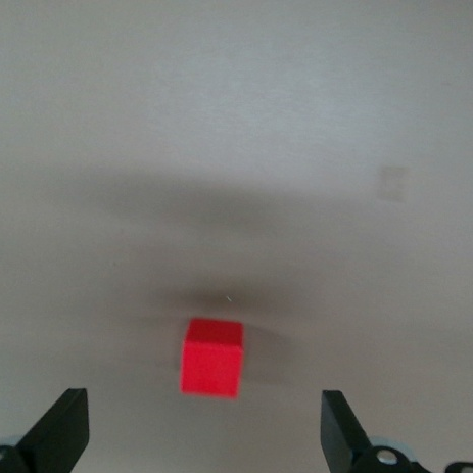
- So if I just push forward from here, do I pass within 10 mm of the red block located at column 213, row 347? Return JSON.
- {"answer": false}
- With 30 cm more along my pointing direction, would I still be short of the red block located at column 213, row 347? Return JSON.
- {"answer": false}
